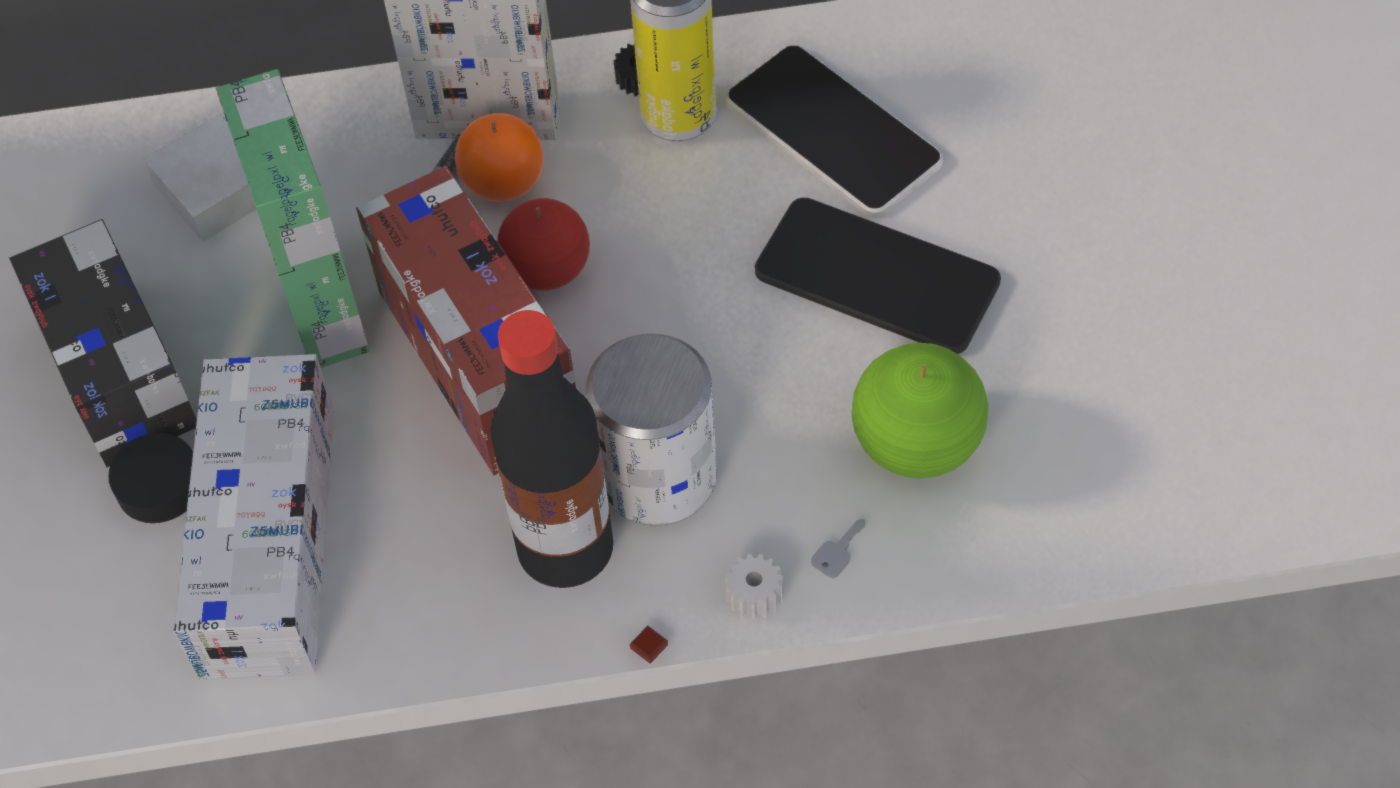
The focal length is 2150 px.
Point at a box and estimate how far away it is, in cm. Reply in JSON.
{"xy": [256, 518], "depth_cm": 126.9}
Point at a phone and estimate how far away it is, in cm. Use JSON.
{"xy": [878, 274], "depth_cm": 141.9}
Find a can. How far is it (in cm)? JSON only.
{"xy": [654, 427], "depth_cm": 124.0}
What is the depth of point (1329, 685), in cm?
200.4
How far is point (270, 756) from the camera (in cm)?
200.3
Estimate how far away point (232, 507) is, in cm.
127.4
